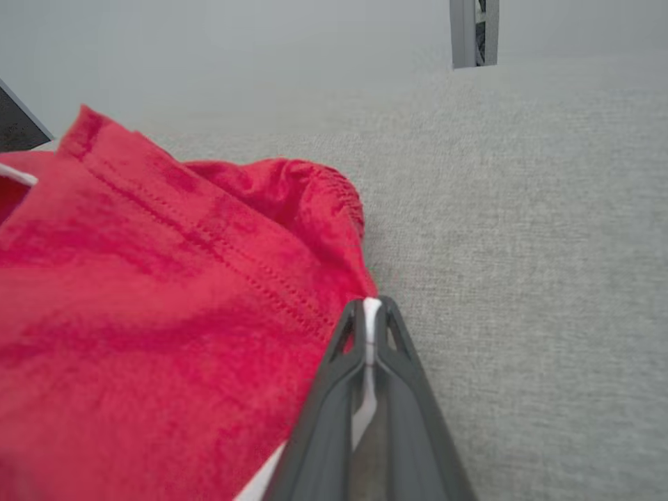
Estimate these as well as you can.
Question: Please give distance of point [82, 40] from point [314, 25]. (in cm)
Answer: Around 46.4 centimetres.

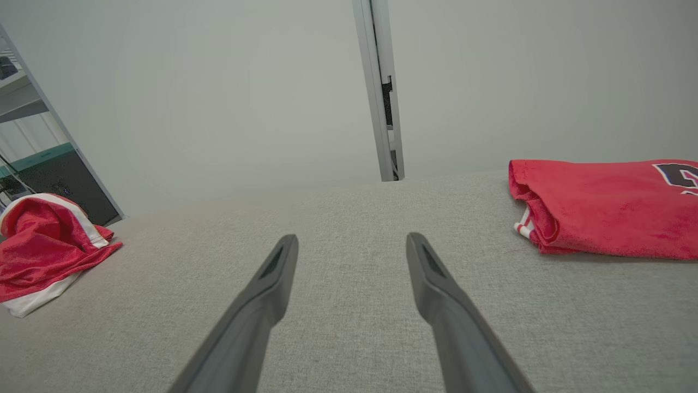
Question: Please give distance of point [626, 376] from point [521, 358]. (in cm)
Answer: Around 5.8 centimetres.

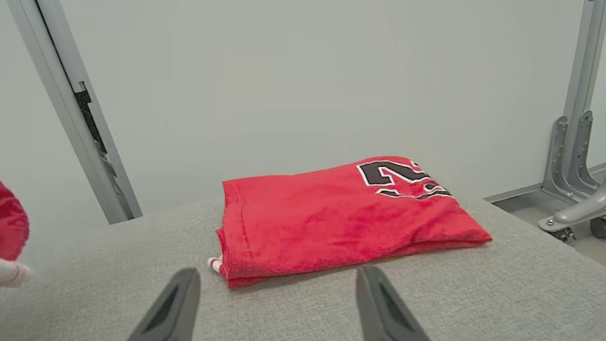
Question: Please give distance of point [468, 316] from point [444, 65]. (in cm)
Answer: Around 68.6 centimetres.

